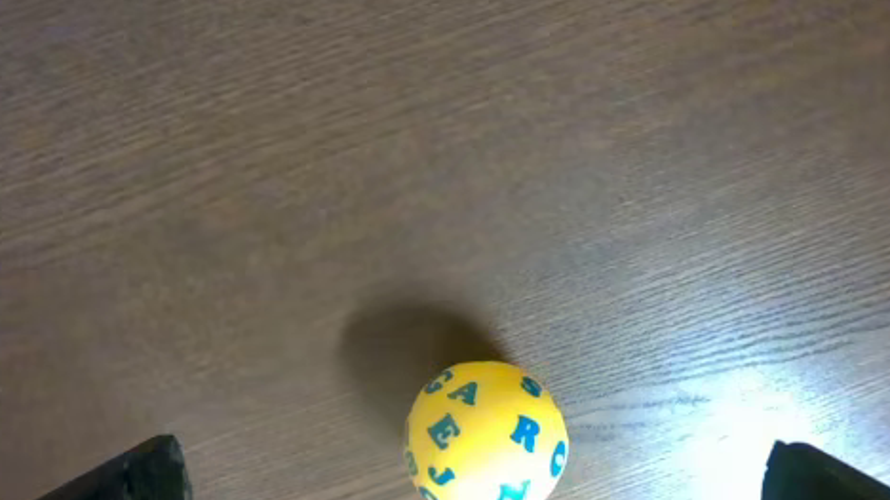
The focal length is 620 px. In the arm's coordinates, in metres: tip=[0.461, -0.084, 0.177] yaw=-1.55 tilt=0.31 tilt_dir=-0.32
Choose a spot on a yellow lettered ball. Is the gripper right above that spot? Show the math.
Yellow lettered ball: at (485, 438)
Spot straight below the gripper: (440, 268)
Gap right in the image: about 0.014 m
Gap up in the image: about -0.053 m
Image right, in the arm's axes = (cos(yaw), sin(yaw)) = (cos(-1.55), sin(-1.55)) = (0.021, -1.000)
Image up, in the arm's axes = (-sin(yaw), cos(yaw)) = (1.000, 0.021)
Move = gap right * image right + gap up * image up = 0.014 * (0.021, -1.000) + (-0.053) * (1.000, 0.021) = (-0.053, -0.015) m
New position = tip + move = (0.461, -0.084) + (-0.053, -0.015) = (0.408, -0.099) m
Length of the move = sqrt((-0.053)^2 + (-0.015)^2) = 0.055 m
Lined up (within 0.02 m)? 0.055 >= 0.02, so no
